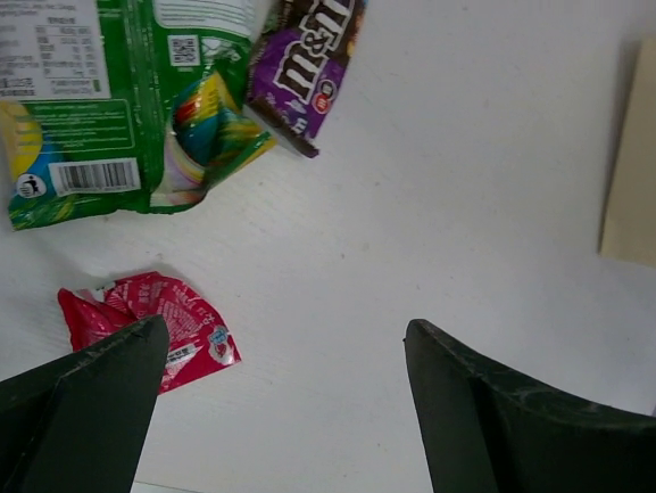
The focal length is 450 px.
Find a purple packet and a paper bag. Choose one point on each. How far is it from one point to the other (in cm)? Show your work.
Purple packet: pixel (305, 48), depth ≈ 23.9 cm
Paper bag: pixel (639, 219), depth ≈ 43.7 cm
Difference in the image plane ≈ 34.0 cm
Depth difference = 43.7 - 23.9 = 19.8 cm
Total distance = √(difference in the image plane² + depth difference²) = √(34.0² + 19.8²) = 39.3 cm
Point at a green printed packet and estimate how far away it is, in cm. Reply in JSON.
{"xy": [118, 93], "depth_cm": 19.0}
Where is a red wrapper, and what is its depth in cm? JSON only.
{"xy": [201, 342], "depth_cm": 26.3}
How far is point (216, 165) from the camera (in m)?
0.226
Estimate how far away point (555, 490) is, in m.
0.062
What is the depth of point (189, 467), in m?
0.292
